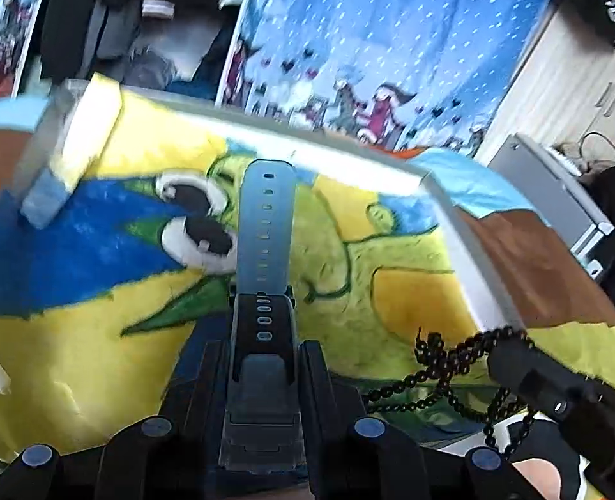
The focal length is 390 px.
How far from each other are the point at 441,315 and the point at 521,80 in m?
0.893

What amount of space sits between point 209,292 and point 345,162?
0.632 ft

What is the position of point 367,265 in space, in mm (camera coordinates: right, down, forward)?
(45, 11, 292)

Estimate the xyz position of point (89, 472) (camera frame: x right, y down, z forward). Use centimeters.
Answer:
(-4.4, 4.7, 6.3)

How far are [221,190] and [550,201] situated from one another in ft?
2.784

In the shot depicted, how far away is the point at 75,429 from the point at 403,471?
132 mm

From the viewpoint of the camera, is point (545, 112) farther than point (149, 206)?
Yes

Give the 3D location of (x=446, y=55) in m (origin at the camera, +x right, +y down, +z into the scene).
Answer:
(0.310, -0.413, 0.737)

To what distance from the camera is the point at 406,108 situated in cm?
79.9

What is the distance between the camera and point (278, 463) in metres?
0.107

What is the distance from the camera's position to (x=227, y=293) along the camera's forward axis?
213 millimetres

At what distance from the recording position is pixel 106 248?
19.1 cm

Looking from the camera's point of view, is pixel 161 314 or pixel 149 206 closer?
pixel 161 314

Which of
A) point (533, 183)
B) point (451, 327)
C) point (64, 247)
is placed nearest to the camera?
point (64, 247)

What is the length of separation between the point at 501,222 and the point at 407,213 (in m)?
0.169

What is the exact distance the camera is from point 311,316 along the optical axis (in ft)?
0.767

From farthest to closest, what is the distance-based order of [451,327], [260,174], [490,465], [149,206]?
[451,327] → [149,206] → [260,174] → [490,465]

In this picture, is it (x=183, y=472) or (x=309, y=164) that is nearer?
(x=183, y=472)

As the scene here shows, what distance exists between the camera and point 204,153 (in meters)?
0.276

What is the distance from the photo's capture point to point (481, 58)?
2.407 ft

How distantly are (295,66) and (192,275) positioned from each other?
0.674 meters

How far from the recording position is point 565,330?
14.12 inches

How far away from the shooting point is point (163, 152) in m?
0.256
